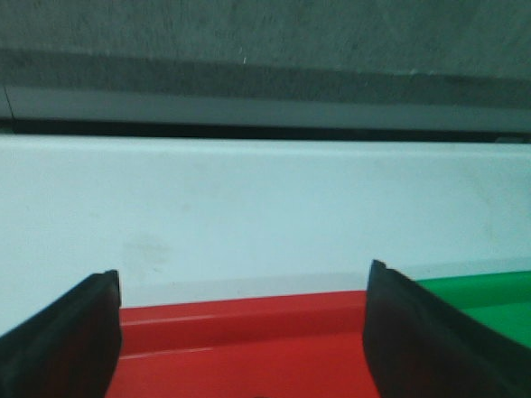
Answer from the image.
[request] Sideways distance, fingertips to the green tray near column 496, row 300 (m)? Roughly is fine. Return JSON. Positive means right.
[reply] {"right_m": 0.23}
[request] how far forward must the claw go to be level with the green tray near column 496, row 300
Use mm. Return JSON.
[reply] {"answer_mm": 237}
